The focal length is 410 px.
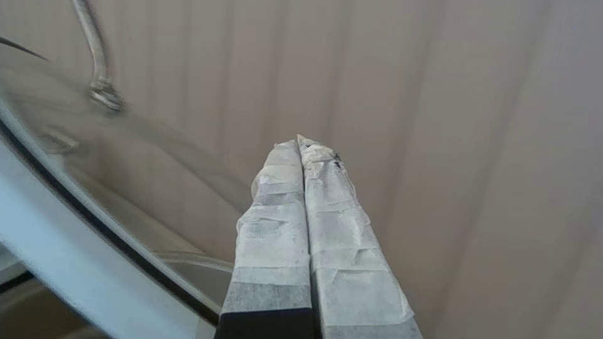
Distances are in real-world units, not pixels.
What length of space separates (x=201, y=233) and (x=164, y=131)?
0.530ft

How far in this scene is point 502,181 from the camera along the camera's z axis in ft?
1.081

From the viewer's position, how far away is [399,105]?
1.191 ft

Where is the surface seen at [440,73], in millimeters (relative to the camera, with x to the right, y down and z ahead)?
(111, -78, 338)

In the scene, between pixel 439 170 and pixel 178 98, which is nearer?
pixel 439 170

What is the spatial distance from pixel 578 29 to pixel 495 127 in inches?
3.21

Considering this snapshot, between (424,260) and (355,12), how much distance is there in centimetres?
23.4

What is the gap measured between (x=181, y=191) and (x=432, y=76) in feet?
1.311

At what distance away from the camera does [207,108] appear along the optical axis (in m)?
0.514

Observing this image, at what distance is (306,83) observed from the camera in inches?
16.35

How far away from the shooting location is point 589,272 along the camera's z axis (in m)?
0.310

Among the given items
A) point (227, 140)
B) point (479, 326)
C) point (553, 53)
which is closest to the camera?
point (553, 53)

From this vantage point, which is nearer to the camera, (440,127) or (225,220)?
(440,127)

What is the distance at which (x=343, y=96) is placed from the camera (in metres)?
0.394

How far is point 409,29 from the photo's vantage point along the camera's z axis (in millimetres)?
342

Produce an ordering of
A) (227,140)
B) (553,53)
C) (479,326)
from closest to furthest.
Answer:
(553,53)
(479,326)
(227,140)

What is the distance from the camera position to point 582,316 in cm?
31.9

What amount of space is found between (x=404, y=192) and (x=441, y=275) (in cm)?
8.2

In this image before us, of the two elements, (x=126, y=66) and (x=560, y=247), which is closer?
(x=560, y=247)

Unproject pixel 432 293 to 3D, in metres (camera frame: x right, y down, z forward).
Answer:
(0.121, 0.115, 0.384)

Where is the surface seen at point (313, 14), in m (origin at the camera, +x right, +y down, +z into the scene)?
(0.010, -0.149, 0.390)

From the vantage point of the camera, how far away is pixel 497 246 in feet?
1.122

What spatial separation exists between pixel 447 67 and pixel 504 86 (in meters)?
0.045
